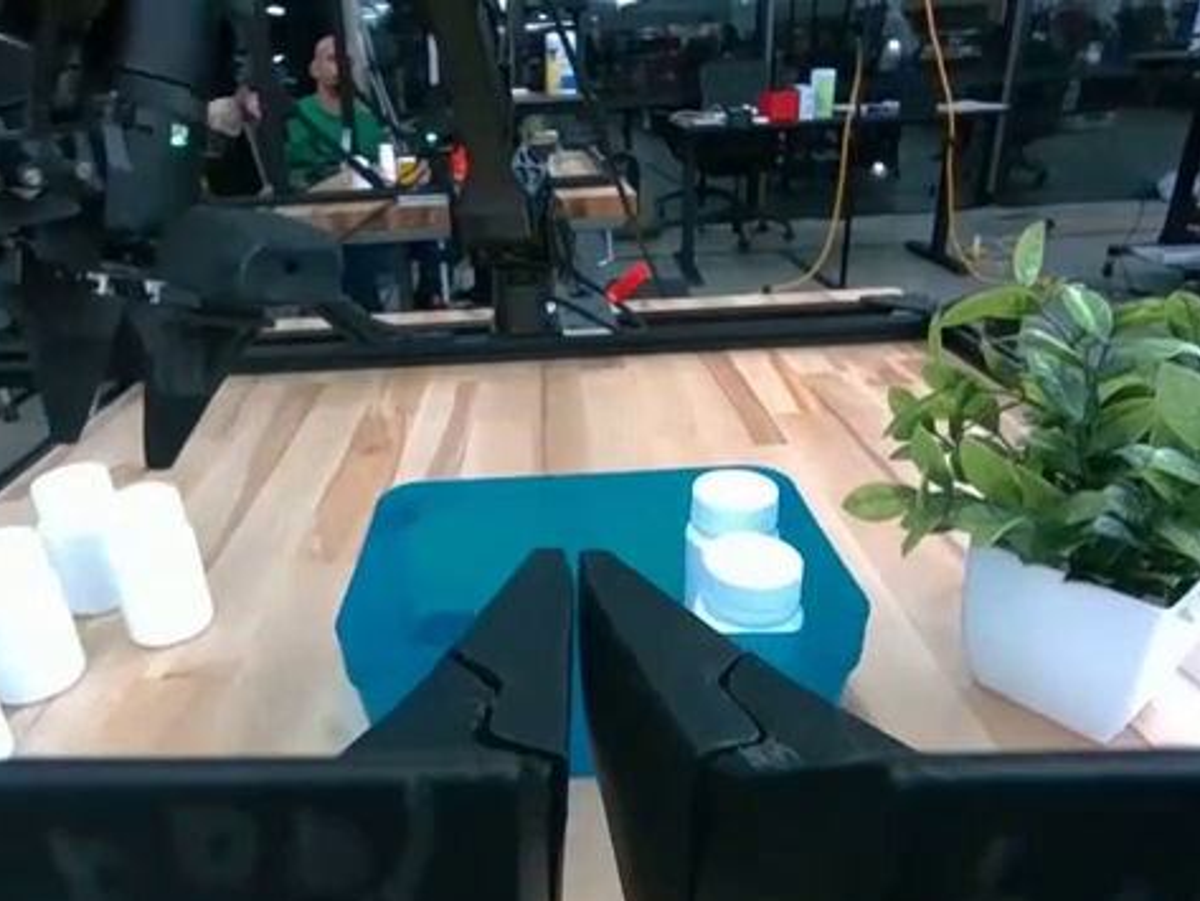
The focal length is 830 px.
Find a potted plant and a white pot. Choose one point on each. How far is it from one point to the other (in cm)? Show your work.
Potted plant: at (1087, 468), depth ≈ 28.4 cm
White pot: at (1076, 648), depth ≈ 29.4 cm
Difference across the image ≈ 6.5 cm
Depth difference = 29.4 − 28.4 = 1.0 cm
Total distance = √(difference across the image² + depth difference²) = √(6.5² + 1.0²) = 6.6 cm
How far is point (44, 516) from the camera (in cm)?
40.4
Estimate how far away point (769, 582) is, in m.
0.295
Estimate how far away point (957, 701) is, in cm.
33.6
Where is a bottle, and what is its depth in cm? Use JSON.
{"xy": [731, 493], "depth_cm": 35.7}
